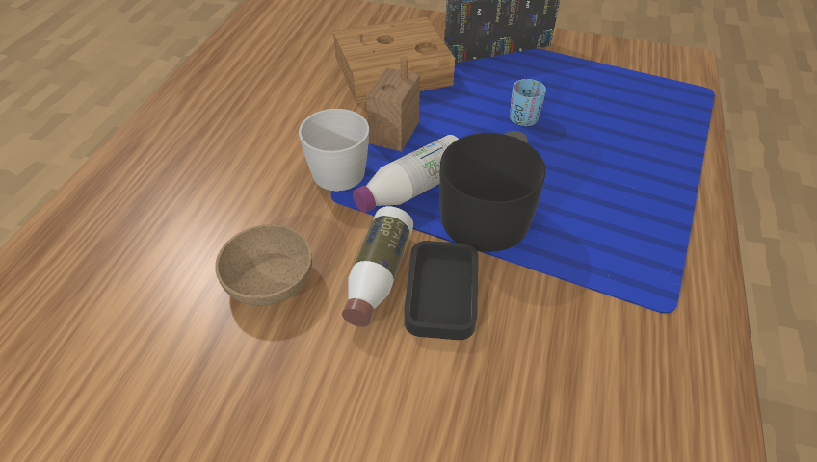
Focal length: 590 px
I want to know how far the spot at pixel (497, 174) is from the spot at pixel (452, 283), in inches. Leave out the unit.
6.5

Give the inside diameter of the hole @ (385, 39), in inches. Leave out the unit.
1.1

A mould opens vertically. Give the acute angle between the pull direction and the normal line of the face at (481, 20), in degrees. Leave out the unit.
90

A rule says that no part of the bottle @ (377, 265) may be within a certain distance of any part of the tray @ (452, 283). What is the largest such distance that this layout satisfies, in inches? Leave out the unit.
0.3

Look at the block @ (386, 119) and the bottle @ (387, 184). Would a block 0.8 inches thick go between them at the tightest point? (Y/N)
Y.

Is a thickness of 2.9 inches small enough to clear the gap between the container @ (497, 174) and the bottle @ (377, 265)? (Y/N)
N.

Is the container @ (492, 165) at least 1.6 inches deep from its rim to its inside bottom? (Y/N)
Y.

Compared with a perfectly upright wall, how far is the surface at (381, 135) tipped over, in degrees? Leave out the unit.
0

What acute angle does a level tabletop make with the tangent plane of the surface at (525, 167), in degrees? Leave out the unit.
88

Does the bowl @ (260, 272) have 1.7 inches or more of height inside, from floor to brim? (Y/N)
N.

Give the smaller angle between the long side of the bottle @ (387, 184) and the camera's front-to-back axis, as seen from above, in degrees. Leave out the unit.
53

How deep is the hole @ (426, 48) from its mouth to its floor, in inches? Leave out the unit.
0.3

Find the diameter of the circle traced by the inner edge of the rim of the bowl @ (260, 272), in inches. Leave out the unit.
3.7

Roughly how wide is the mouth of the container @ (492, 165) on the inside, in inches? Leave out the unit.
4.4

